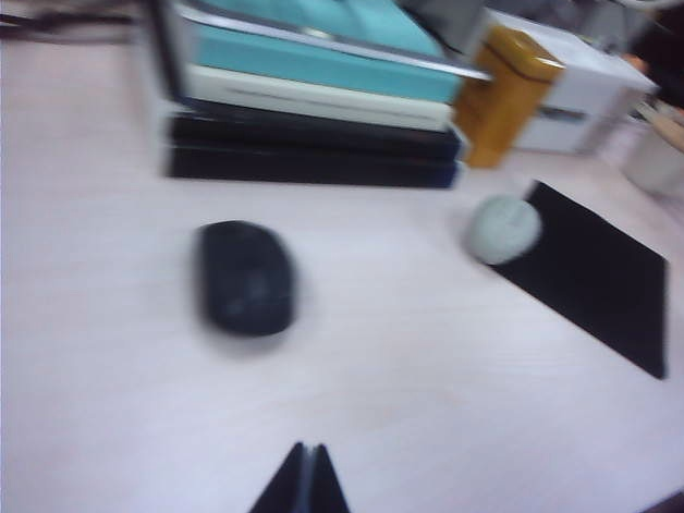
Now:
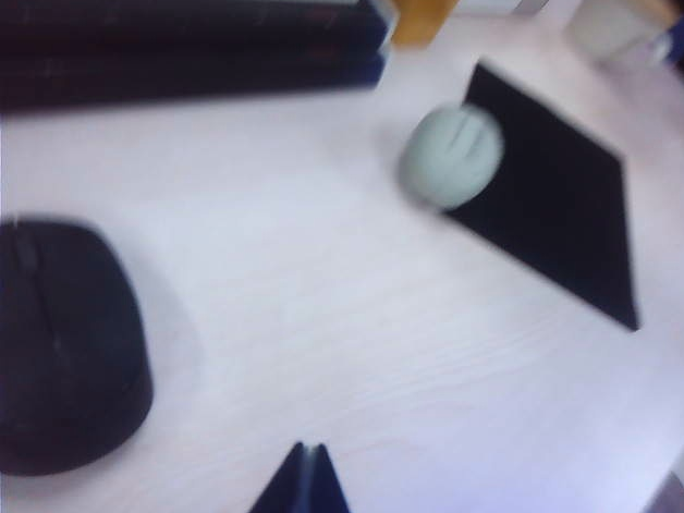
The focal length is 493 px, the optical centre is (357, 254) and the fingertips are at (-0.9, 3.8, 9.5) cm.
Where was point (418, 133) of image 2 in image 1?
[477, 211]
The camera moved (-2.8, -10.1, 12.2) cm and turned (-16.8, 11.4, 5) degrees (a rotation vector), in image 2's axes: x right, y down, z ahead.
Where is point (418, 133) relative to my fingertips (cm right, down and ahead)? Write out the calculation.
Same point in image 1: (477, 211)
Lens distortion: small
Without the rotation = (477, 211) rotated by (16.8, -11.4, -5) degrees = (370, 53)
Parallax in y = 53 - 133 = -80 px
Pixels from centre = 53 - 254 = -201 px
Depth = (focal length * move down - pixels from centre * move ahead) / parallax = (493 * (-10.1) - (-201) * 12.2) / (-80) = (-4979.3 - (-2452.2)) / (-80) = -2527.1 / (-80) = 31.6 cm
Right of the camera = (x - centre x) * depth / focal length = (418 - 357) * 31.6 / 493 = 3.9 cm
Down from the camera = (y - centre y) * depth / focal length = (133 - 254) * 31.6 / 493 = -7.8 cm
Offset = (right, down, depth) - fingertips = (3.9, -7.8, 31.6) - (-0.9, 3.8, 9.5) = (4.8, -11.6, 22.1) cm
Between the fingers? no
